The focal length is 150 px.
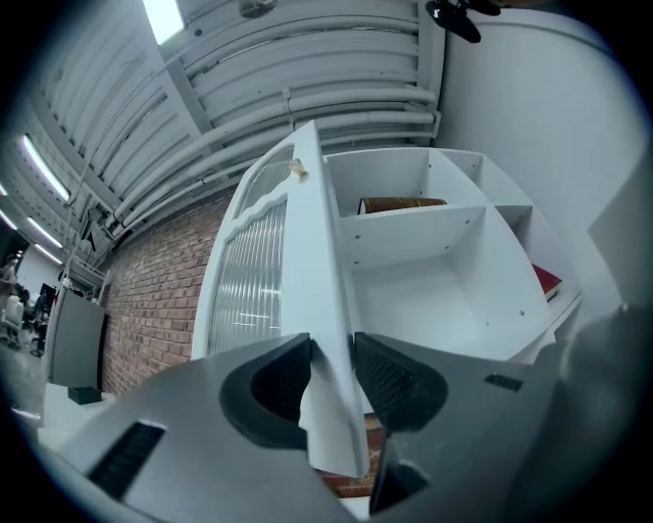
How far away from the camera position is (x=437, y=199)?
0.326m

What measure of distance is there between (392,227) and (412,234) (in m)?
0.076

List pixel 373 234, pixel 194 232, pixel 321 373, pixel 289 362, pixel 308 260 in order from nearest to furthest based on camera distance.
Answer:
pixel 289 362 < pixel 321 373 < pixel 308 260 < pixel 373 234 < pixel 194 232

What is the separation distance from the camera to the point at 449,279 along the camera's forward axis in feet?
1.464

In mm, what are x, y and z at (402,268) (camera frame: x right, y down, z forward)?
(245, 27, 490)

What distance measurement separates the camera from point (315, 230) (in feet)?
0.445

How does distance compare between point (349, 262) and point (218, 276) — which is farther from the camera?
point (349, 262)

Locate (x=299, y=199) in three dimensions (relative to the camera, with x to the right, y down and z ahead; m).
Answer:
(-0.032, -0.065, 0.157)

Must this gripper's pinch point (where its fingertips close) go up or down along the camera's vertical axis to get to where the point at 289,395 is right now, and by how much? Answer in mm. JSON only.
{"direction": "down", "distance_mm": 19}

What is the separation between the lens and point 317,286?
0.385 ft

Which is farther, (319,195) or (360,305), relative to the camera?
(360,305)

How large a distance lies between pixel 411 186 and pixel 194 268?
3.865 feet

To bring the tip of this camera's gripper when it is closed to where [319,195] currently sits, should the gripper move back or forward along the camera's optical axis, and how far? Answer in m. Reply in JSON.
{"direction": "forward", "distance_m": 0.040}

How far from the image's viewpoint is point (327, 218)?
138 millimetres

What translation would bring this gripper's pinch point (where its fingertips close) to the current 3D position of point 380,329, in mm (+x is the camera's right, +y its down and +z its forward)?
(137, 147, 302)

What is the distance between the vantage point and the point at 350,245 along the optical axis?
37.6 centimetres

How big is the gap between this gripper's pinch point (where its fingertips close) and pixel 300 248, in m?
0.076

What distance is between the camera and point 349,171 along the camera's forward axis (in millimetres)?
509

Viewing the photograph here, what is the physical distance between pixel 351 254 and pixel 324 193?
10.97 inches

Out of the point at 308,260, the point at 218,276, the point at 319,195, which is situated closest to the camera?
the point at 308,260

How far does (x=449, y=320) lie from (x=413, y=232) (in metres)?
0.301

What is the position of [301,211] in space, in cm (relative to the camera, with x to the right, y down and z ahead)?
(-2.8, -4.8, 15.0)

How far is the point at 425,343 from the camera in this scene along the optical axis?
371mm

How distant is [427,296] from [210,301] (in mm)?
545

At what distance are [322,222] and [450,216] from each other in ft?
1.162

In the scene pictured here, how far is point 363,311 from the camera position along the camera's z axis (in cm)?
44.3
